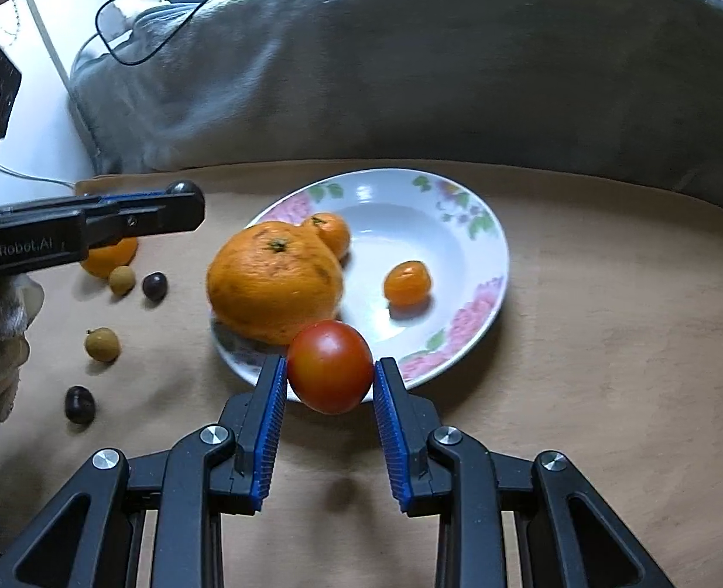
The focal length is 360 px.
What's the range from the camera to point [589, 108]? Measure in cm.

19.2 centimetres

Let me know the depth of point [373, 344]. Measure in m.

0.193 metres

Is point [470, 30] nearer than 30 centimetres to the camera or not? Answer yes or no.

yes

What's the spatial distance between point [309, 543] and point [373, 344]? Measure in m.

0.109 metres

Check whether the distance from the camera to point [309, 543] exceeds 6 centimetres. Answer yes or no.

yes

